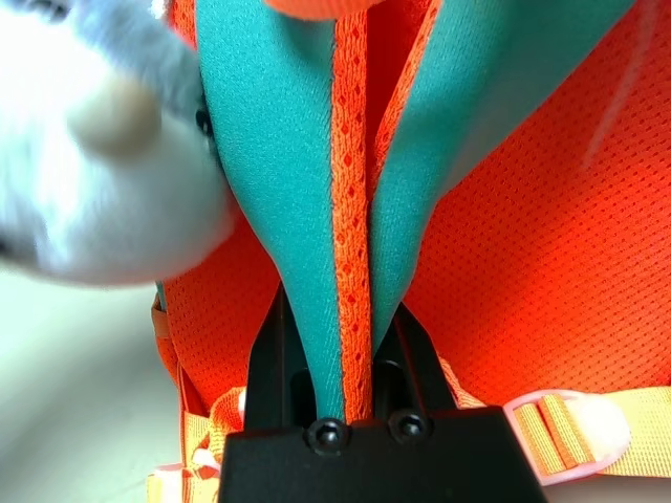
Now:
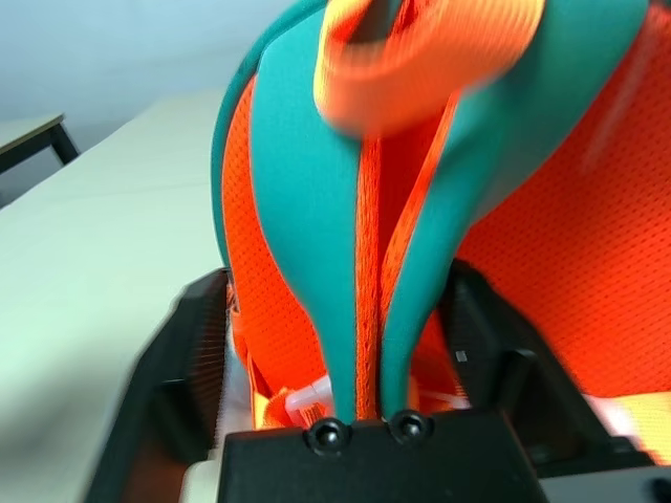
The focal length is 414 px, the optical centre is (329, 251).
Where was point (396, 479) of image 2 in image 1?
on the gripper
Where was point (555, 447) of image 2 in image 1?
on the gripper
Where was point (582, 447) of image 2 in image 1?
on the gripper
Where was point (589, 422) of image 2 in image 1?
on the gripper
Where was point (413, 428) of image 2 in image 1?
on the gripper
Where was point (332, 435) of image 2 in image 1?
on the gripper
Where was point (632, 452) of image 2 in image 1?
on the gripper
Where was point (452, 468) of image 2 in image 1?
on the gripper
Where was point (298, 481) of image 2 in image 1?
on the gripper
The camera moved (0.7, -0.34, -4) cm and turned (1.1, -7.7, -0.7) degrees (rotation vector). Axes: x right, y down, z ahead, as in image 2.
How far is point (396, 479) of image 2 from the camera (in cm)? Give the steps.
Same point in image 1: it moves with the camera, so can't triangulate
Depth ≈ 6.2 cm
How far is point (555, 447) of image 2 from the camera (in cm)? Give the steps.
Same point in image 1: it moves with the camera, so can't triangulate
Depth ≈ 8.0 cm
